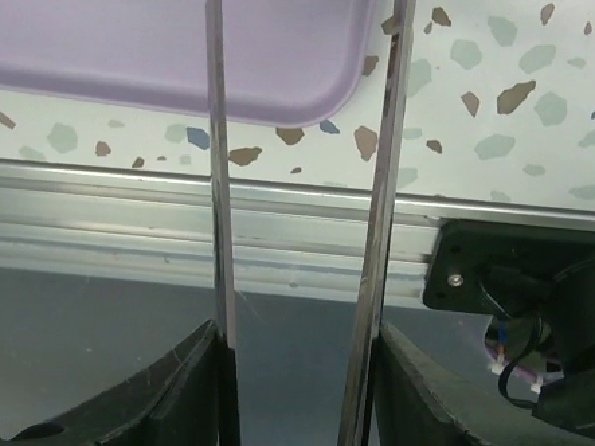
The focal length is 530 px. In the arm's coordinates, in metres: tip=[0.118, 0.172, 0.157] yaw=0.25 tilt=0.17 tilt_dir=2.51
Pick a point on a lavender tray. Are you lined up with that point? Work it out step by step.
Lavender tray: at (85, 19)
Spot straight below the gripper: (332, 108)
Error right in the image ≈ -0.117 m
Error up in the image ≈ 0.035 m
Image right, in the arm's axes = (cos(yaw), sin(yaw)) = (cos(0.25), sin(0.25)) = (0.969, 0.247)
Image up, in the arm's axes = (-sin(yaw), cos(yaw)) = (-0.247, 0.969)
Move = error right × image right + error up × image up = -0.117 × (0.969, 0.247) + 0.035 × (-0.247, 0.969) = (-0.122, 0.005) m
New position = tip + move = (0.118, 0.172) + (-0.122, 0.005) = (-0.004, 0.177) m
Distance to move = √((-0.122)² + 0.005²) = 0.122 m
Lined up (within 0.02 m)? 0.122 ≥ 0.02, so no
